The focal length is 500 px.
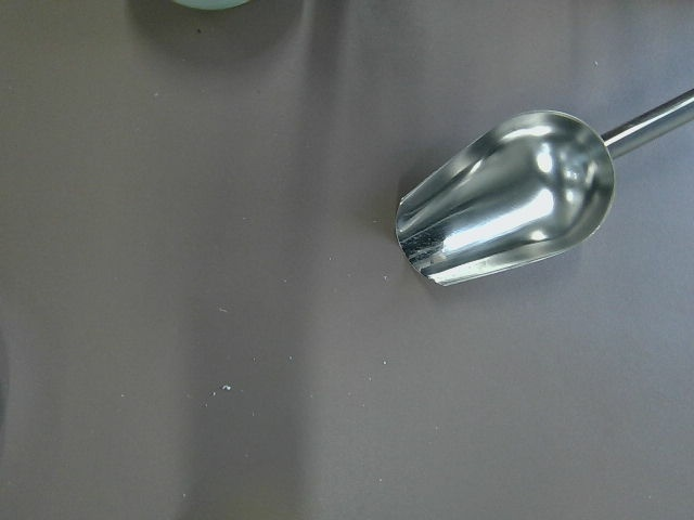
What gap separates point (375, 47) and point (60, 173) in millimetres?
258

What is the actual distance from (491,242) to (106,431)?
317 millimetres

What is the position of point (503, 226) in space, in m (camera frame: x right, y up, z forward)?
(0.109, 0.022, 0.351)

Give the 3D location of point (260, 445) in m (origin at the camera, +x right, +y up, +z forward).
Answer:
(-0.065, -0.140, 0.373)

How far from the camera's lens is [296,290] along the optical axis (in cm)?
37.5

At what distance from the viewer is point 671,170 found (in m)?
0.37

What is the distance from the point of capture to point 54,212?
38.0 centimetres

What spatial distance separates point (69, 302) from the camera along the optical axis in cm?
37.8

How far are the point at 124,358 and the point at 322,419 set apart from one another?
15.6 cm

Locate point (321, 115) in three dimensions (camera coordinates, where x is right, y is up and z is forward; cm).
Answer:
(-2.0, 10.8, 37.9)

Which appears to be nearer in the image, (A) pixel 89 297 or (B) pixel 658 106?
(B) pixel 658 106

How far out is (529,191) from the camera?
0.35 meters

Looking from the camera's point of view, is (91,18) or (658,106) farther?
(91,18)

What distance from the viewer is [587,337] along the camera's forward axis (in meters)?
0.37

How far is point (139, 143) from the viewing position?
381 mm

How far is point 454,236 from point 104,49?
301mm

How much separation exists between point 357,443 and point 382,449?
19 mm

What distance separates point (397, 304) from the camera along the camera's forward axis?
1.226 feet

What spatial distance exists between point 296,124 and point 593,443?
1.064 ft

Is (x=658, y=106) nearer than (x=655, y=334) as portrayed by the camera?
Yes

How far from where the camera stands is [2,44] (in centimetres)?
38.4
